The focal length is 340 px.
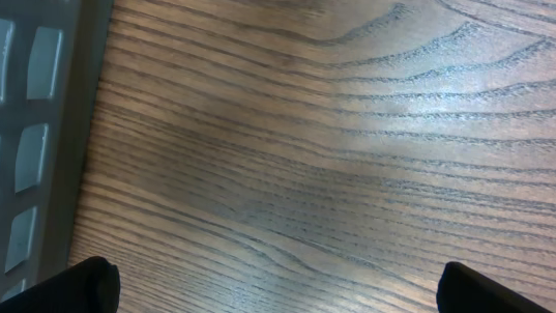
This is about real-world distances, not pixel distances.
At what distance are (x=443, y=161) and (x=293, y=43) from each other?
0.291 ft

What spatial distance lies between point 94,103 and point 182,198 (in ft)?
0.23

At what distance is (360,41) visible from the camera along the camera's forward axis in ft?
0.50

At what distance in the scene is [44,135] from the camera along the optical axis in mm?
132

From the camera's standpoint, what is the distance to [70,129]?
16.2 centimetres

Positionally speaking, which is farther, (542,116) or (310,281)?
(310,281)

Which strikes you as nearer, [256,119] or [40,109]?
[40,109]

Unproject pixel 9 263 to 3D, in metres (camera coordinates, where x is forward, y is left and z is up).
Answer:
(0.134, 0.109, -0.043)

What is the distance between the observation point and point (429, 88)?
5.95 inches

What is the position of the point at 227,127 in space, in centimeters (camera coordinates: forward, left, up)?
(16.9, 2.5, 1.4)

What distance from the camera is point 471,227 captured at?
0.525 ft

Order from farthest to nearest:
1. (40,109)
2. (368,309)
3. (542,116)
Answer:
(368,309)
(542,116)
(40,109)

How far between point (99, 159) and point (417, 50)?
170 mm

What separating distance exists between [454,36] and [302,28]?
0.216 ft

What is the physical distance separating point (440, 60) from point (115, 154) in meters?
0.17

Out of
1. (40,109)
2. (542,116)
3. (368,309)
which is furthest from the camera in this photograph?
(368,309)

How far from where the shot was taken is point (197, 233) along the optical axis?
0.600ft

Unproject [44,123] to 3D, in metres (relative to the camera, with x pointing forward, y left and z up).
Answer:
(0.130, 0.092, 0.013)

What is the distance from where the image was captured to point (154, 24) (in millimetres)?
164

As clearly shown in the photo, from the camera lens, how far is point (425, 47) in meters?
0.15

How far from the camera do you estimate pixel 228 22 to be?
159 millimetres

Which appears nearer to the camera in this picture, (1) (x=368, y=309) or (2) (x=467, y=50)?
(2) (x=467, y=50)

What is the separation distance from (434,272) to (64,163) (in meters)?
0.19
